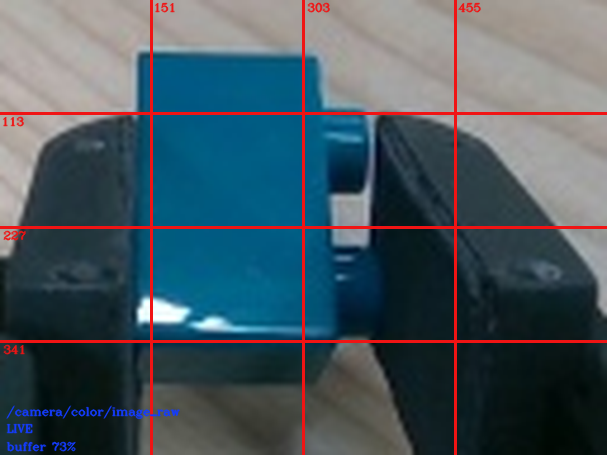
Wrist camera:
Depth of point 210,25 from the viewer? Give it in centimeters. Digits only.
13.9
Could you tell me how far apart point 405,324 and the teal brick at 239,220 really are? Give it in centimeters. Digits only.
1.7
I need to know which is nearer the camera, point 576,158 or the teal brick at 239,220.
teal brick at 239,220
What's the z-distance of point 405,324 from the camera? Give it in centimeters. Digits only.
8.9
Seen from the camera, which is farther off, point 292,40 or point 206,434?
point 292,40
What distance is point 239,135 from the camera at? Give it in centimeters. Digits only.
9.4
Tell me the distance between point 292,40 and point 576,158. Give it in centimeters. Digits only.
3.9
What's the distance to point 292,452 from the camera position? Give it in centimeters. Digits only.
11.7
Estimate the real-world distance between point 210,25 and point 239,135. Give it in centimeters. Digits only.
4.9
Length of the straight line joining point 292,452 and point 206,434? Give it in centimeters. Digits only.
1.0
